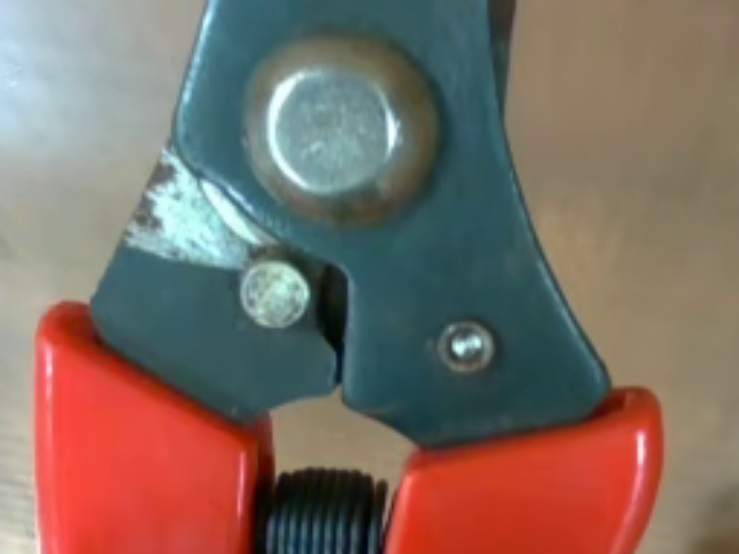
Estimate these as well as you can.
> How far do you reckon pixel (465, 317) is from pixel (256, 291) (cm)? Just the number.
1.6
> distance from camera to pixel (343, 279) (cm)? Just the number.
7.3
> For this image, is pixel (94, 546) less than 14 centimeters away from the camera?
yes
